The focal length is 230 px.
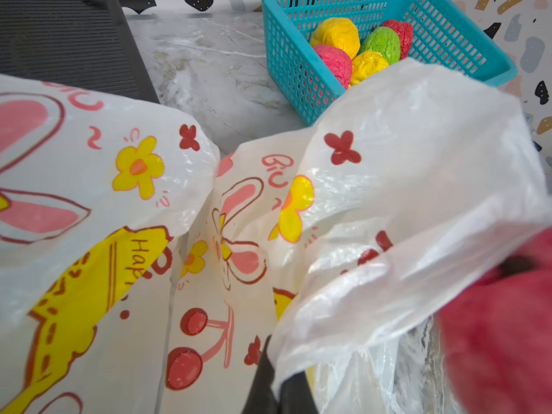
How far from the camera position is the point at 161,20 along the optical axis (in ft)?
1.176

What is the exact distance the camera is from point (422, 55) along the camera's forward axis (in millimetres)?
432

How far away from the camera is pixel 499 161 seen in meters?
0.074

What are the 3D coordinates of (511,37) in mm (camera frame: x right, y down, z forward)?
(498, -336, 485)

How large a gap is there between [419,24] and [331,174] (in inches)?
19.84

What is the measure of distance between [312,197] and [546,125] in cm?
69.5

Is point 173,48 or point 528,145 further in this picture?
point 173,48

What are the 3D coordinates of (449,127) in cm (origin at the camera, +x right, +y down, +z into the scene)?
(6.6, -2.8, 8.7)

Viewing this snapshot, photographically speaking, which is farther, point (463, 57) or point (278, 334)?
point (463, 57)

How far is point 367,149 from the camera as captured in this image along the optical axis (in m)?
0.095

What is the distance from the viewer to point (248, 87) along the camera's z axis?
0.346 m

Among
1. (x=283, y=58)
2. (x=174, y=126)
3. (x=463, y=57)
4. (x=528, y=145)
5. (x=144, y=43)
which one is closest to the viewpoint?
(x=528, y=145)

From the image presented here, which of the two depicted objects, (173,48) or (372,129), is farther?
(173,48)

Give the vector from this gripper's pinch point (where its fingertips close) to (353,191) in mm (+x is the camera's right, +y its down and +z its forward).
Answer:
(30, -59, 4)

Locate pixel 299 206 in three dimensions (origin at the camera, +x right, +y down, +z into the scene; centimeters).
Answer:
(1.0, 0.0, 9.7)

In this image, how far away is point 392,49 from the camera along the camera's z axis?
0.367 metres

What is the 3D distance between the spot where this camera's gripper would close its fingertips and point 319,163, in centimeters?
7.2

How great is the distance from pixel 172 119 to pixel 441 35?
1.633ft

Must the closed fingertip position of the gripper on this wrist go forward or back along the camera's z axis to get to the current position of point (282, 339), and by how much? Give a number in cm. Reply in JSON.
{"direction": "back", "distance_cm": 1.9}

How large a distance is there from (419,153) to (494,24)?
0.685 meters

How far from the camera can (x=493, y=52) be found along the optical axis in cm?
36.2

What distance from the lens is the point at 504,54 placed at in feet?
1.175

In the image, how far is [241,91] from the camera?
0.340 m

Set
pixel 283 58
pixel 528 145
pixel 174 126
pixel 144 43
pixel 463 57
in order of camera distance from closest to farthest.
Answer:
pixel 528 145 < pixel 174 126 < pixel 283 58 < pixel 144 43 < pixel 463 57

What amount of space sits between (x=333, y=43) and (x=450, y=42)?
23.3 centimetres

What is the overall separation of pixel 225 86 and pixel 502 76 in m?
0.405

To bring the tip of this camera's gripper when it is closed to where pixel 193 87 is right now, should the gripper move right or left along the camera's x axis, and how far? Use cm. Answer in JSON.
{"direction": "left", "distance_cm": 11.4}
